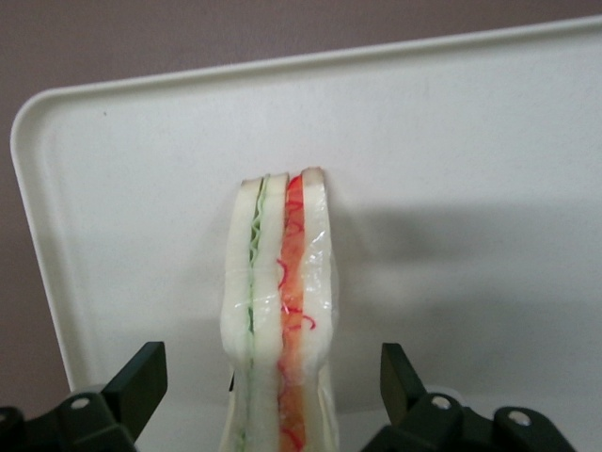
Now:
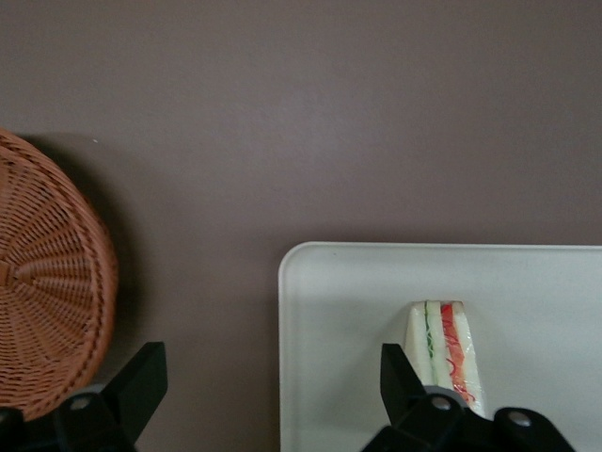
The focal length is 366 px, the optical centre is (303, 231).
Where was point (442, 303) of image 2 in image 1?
[291, 176]
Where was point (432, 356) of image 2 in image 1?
[252, 258]
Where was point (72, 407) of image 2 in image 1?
on the gripper
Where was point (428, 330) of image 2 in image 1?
[256, 219]
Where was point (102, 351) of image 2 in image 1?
out of view
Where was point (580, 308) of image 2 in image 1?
[531, 157]
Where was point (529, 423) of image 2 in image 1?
on the gripper
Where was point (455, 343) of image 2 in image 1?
[297, 233]
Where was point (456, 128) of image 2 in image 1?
out of view
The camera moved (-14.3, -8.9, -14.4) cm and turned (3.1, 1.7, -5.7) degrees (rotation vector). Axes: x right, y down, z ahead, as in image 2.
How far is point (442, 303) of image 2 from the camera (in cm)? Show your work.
Same point in image 1: (291, 176)
Lens distortion: small
With the camera's turn undone = (291, 176) rotated by (-3.1, -1.7, 5.7) degrees = (285, 195)
Parallax in x = 285 − 442 = -157 px
Pixels from centre = 285 − 303 = -18 px
Depth = (focal length × move right − pixels from centre × move ahead) ÷ parallax = (366 × (-14.3) − (-18) × (-14.4)) ÷ (-157) = (-5233.8 − 259.2) ÷ (-157) = -5493 ÷ (-157) = 35.0 cm
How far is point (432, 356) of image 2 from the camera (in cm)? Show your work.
Same point in image 1: (252, 258)
Lens distortion: small
With the camera's turn undone = (252, 258) rotated by (-3.1, -1.7, 5.7) degrees = (237, 272)
Parallax in x = 237 − 432 = -195 px
Pixels from centre = 237 − 303 = -66 px
Depth = (focal length × move right − pixels from centre × move ahead) ÷ parallax = (366 × (-14.3) − (-66) × (-14.4)) ÷ (-195) = (-5233.8 − 950.4) ÷ (-195) = -6184.2 ÷ (-195) = 31.7 cm
